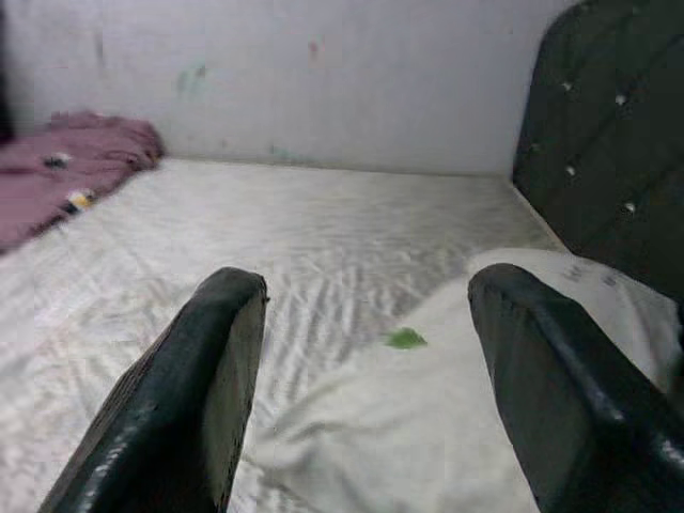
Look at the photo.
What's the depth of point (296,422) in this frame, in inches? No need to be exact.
Roughly 19 in.
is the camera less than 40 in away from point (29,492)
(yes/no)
Yes.
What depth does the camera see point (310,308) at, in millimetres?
Roughly 802 mm.
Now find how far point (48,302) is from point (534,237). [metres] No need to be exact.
Roughly 1.07 m.
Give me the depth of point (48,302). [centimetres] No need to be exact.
Roughly 80 cm.
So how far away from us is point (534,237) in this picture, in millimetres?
Roughly 1085 mm.
